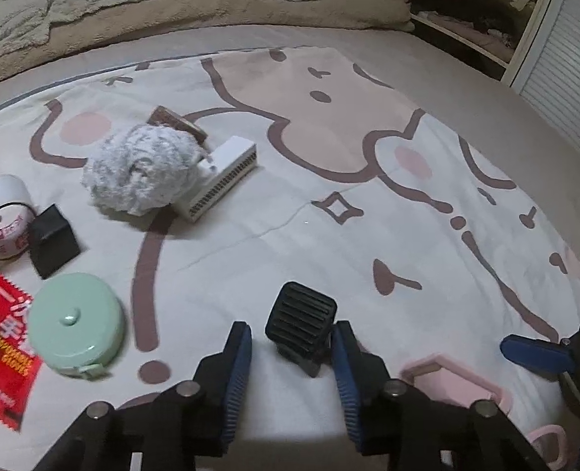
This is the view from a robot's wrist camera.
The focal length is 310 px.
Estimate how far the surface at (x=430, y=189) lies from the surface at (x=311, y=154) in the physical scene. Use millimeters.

101 mm

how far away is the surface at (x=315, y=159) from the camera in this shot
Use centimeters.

22.3 cm

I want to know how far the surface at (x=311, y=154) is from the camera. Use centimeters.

22.6 cm

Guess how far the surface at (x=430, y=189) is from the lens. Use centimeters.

23.1 cm

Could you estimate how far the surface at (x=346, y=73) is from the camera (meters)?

0.351 m

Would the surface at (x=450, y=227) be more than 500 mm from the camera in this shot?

No

